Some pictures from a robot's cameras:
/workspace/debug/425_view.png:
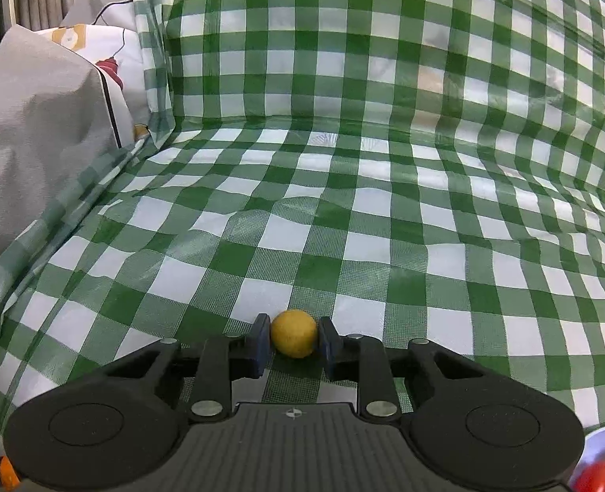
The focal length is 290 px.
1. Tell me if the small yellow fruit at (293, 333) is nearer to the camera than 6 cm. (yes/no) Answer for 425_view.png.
No
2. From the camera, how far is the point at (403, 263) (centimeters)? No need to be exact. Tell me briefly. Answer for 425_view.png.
Close to 20 cm.
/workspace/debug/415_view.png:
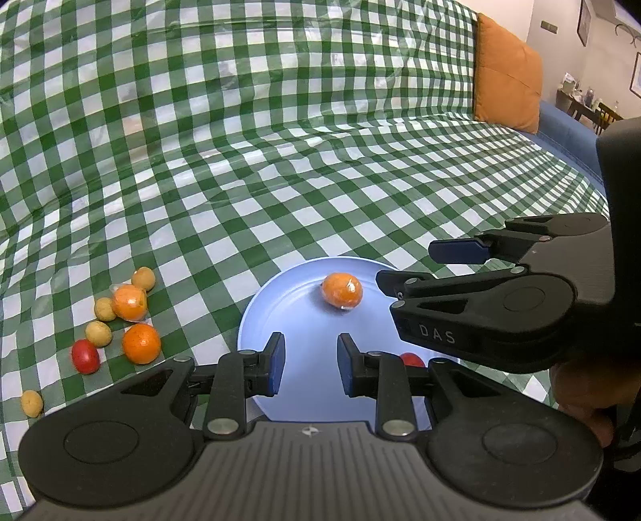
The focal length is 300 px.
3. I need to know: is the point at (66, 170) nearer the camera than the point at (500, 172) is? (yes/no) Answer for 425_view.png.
Yes
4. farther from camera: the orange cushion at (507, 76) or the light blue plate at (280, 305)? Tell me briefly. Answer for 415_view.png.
the orange cushion
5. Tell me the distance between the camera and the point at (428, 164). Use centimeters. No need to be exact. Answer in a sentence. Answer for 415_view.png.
Its depth is about 54 cm.
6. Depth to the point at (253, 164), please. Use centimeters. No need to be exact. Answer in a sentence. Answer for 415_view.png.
That's 46 cm.
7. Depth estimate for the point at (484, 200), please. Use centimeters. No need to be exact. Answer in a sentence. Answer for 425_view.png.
I'd say 26 cm.
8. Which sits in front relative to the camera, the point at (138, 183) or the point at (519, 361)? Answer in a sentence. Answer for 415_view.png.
I'd say the point at (519, 361).
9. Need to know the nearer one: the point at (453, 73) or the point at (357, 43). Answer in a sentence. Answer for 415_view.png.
The point at (357, 43) is nearer the lens.
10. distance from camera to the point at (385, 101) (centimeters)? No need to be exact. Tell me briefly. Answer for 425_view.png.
Roughly 32 cm from the viewpoint.
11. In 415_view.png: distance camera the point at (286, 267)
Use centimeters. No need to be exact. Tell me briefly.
Roughly 33 cm.
